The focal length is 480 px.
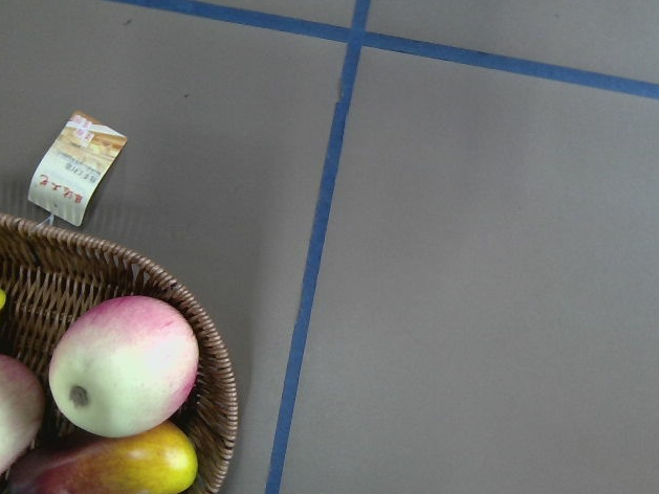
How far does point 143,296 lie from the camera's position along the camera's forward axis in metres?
0.313

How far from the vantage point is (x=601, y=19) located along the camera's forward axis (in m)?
0.330

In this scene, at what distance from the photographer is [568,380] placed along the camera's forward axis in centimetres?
34.8

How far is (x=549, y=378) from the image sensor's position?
348 millimetres

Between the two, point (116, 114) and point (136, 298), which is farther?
point (116, 114)

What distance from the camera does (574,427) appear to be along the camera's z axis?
350 millimetres

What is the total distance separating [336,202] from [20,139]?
231 mm

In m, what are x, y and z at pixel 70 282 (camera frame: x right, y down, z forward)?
(-0.181, 0.024, 0.338)

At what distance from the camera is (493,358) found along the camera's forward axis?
1.142ft

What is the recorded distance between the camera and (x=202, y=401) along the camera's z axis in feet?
1.112

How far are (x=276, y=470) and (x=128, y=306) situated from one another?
0.542ft

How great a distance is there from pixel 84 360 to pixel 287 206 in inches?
6.28

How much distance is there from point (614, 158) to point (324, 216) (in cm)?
20.5

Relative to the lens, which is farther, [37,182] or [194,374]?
[37,182]

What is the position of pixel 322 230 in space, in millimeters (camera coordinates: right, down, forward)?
(-5, -12, 345)

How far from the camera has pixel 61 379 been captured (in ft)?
0.896

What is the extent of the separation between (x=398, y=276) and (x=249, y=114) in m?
0.156

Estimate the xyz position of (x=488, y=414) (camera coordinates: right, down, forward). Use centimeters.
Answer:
(11.5, 12.2, 35.1)

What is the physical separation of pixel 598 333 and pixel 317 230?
8.38 inches

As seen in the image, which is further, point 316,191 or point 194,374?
point 316,191

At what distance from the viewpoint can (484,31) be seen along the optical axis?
1.089 feet
